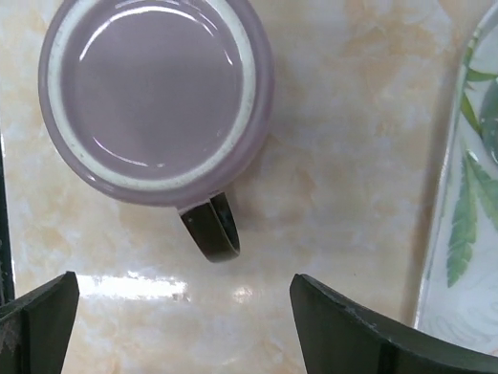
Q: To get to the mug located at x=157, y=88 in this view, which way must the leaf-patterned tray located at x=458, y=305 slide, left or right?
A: left
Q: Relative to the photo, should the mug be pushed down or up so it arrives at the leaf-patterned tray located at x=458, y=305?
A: down
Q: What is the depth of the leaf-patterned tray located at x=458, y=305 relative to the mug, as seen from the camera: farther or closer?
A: farther
